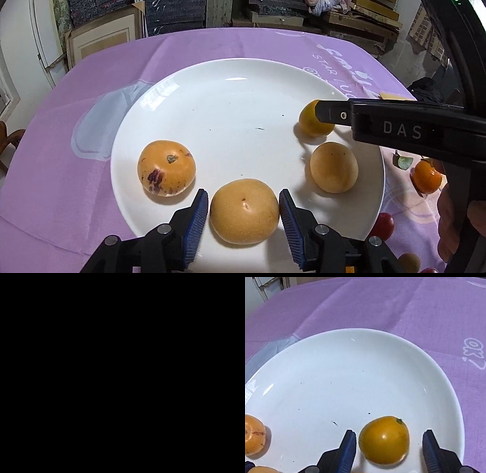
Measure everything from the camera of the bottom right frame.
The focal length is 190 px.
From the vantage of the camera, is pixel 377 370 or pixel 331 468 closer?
pixel 331 468

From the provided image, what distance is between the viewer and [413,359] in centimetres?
18.2

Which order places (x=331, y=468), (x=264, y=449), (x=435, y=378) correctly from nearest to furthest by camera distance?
(x=331, y=468), (x=435, y=378), (x=264, y=449)

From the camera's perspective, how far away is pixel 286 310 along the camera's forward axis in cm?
44.3

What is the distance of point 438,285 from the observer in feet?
1.157

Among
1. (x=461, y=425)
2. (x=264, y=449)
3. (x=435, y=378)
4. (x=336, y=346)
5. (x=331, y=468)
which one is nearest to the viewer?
(x=331, y=468)

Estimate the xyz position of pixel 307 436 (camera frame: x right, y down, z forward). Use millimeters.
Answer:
(-61, 62, 182)

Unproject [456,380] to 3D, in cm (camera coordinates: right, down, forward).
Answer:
(9.9, 0.5, 19.1)

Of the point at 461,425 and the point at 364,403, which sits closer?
the point at 461,425

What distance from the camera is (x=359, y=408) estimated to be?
18.9 centimetres

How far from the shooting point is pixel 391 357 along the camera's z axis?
20.0 cm

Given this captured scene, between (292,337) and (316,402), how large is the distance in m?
0.182

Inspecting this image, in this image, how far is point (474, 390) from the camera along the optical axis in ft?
0.579

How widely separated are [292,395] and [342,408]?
0.253ft

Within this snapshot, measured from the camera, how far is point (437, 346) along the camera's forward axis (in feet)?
0.761

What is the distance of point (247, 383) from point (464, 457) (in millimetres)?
267

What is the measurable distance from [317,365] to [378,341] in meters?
0.083

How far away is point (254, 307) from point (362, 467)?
4.827ft

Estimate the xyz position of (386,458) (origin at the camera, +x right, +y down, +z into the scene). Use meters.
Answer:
(0.015, 0.061, 0.129)

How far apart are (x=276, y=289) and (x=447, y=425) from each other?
1.609 metres

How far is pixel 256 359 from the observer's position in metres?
0.326

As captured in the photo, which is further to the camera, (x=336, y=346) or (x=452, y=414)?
(x=336, y=346)

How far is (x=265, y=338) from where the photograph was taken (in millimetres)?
372
